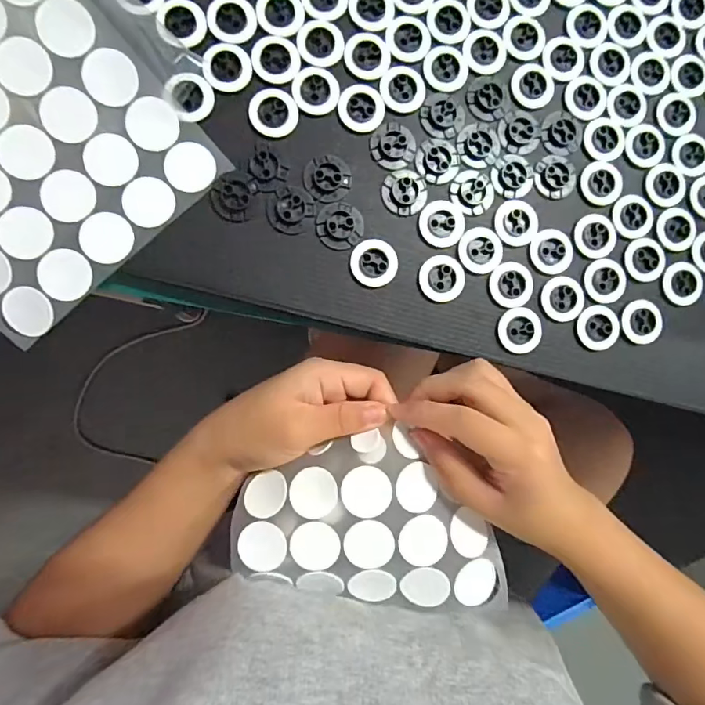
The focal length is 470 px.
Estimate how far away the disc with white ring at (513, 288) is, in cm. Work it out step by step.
Edges: (510, 261), (510, 308)
Physical span ≈ 2.9 cm
Apparent span = 308 - 261 = 47 px
Distance from the camera = focal length × physical span / apparent span = 470 × 2.9 / 47 = 29.0 cm
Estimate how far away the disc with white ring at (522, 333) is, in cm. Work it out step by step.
Edges: (519, 307), (519, 354)
Physical span ≈ 3.0 cm
Apparent span = 354 - 307 = 47 px
Distance from the camera = focal length × physical span / apparent span = 470 × 3.0 / 47 = 30.0 cm
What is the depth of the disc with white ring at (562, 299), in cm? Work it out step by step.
Edges: (562, 276), (562, 322)
Physical span ≈ 3.0 cm
Apparent span = 322 - 276 = 46 px
Distance from the camera = focal length × physical span / apparent span = 470 × 3.0 / 46 = 30.7 cm
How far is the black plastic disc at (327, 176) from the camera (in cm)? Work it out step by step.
Edges: (303, 179), (352, 179)
Physical span ≈ 2.9 cm
Apparent span = 352 - 303 = 49 px
Distance from the camera = focal length × physical span / apparent span = 470 × 2.9 / 49 = 27.8 cm
